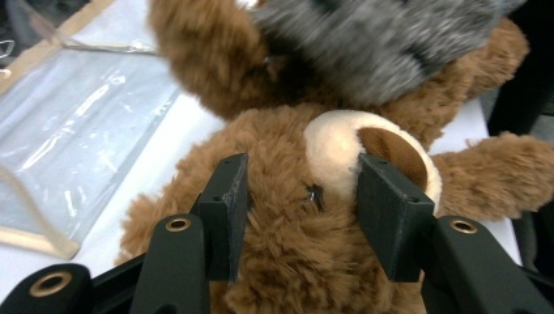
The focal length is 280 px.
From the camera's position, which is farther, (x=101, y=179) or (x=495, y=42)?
(x=101, y=179)

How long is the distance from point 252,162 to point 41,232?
0.206 metres

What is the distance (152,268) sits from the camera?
0.173 ft

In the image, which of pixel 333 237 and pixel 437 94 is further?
pixel 437 94

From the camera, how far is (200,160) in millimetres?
125

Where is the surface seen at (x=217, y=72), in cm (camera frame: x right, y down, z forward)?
(-3.1, -4.4, 14.8)

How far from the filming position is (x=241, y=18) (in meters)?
0.133

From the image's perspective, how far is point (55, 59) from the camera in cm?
35.6

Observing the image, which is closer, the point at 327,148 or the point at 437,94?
the point at 327,148

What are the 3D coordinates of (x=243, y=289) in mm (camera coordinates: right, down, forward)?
(-13, 52, 111)

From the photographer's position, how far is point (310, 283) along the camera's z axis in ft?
0.358

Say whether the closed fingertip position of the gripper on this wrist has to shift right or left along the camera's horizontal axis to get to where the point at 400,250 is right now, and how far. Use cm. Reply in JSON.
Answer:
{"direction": "right", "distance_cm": 2.3}

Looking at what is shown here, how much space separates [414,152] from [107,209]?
226 millimetres

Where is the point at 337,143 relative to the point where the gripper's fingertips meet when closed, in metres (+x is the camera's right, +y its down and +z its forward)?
(0.017, -0.014, 0.012)

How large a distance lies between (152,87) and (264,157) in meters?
0.250

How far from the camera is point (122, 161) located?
0.833 ft

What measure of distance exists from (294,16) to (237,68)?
0.128 ft

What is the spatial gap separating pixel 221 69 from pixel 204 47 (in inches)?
0.53

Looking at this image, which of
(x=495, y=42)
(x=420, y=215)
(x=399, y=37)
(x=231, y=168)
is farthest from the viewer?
(x=495, y=42)

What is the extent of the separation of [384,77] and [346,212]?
0.070 meters

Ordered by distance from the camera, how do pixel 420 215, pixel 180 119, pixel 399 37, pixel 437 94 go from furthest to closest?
pixel 180 119 → pixel 437 94 → pixel 399 37 → pixel 420 215

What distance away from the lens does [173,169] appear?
24.6 centimetres

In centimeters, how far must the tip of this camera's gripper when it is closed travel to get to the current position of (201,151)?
4.9

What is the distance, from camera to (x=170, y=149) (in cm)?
25.9

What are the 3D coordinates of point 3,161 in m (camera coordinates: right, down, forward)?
(-0.254, 0.004, 0.262)

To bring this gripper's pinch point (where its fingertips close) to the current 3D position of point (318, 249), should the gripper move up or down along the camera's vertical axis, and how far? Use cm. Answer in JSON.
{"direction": "down", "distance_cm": 2.4}

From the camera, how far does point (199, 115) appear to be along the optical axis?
282 millimetres
